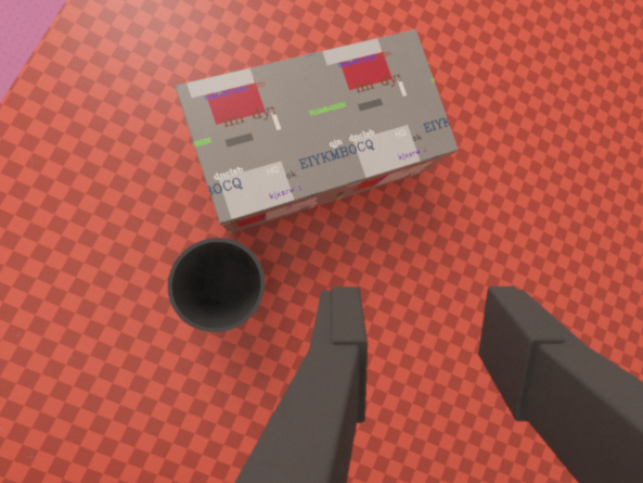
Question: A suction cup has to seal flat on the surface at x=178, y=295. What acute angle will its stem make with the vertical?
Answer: 87 degrees

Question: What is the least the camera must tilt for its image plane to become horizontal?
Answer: 9 degrees

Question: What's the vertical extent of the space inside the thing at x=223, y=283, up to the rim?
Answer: 7 centimeters

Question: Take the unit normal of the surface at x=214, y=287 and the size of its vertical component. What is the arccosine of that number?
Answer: 0 degrees

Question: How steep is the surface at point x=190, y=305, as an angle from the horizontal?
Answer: 84 degrees

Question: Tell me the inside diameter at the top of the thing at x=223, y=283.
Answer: 6 centimeters

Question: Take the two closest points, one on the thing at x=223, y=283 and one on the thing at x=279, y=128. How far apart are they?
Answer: 1 centimeter

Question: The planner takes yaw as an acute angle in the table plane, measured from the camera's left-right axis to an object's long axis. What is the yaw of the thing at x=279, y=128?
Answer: 19 degrees

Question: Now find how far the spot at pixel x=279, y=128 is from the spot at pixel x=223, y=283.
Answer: 14 centimeters

